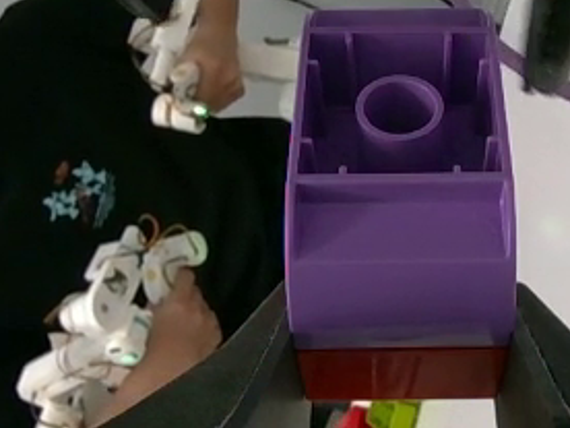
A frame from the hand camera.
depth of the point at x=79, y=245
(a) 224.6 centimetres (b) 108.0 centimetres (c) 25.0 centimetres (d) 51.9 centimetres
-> b
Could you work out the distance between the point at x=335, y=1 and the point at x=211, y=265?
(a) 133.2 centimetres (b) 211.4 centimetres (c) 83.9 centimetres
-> a
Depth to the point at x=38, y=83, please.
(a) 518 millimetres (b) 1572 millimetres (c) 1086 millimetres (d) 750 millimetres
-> c
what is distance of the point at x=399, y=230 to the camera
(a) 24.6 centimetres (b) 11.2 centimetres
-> b
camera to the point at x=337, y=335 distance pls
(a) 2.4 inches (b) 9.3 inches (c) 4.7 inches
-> c
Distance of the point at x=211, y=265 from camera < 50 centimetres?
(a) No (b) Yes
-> a
